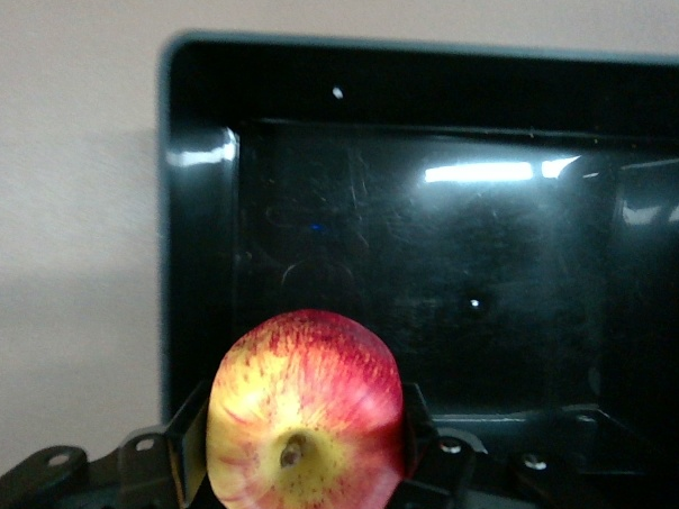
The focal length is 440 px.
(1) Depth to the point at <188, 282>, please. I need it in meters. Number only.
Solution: 0.188
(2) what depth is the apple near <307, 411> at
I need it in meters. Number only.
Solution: 0.127
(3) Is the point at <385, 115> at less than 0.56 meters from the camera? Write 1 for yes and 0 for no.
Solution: 1
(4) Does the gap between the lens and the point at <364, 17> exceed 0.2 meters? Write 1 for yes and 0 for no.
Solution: 1
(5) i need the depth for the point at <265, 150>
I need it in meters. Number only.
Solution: 0.260
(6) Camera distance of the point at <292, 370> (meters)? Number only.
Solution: 0.130
